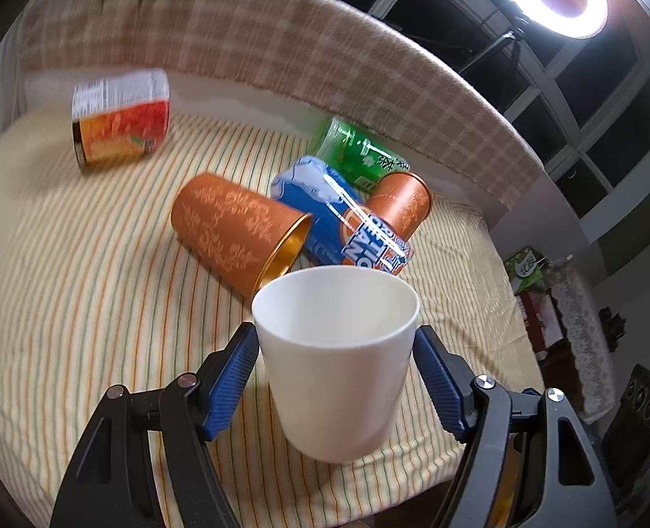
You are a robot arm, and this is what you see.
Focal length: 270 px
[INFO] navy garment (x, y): no navy garment in this image
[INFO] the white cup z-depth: 3.3 inches
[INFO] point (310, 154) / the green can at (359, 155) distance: 2.3 inches
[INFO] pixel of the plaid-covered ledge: (255, 51)
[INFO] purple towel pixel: no purple towel in this image
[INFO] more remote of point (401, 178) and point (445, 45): point (445, 45)
